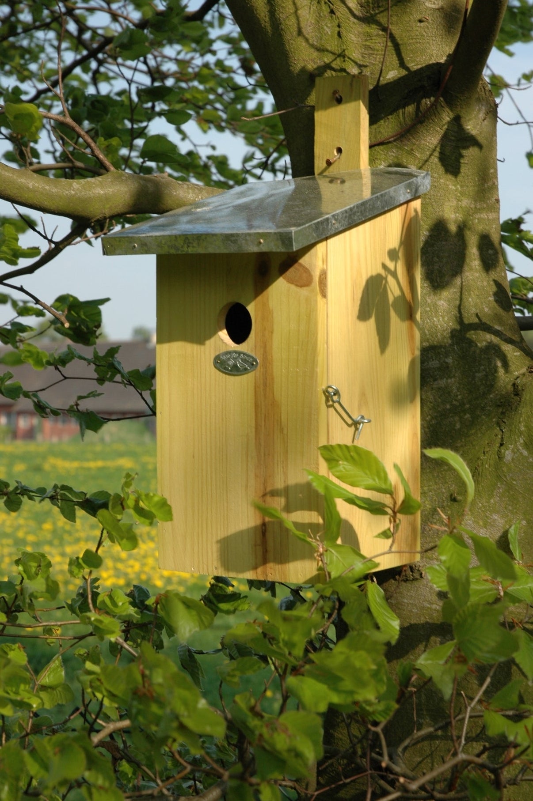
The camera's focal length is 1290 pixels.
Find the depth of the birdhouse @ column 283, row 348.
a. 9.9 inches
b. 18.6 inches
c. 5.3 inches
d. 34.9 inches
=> d
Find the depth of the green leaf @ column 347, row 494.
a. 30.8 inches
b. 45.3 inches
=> a
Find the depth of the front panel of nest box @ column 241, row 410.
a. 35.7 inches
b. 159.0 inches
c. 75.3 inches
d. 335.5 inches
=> a
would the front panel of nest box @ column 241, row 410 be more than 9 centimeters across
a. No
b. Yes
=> b
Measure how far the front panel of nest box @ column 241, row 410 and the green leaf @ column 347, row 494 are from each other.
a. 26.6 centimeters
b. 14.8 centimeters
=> b
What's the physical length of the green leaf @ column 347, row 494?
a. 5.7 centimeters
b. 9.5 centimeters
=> a
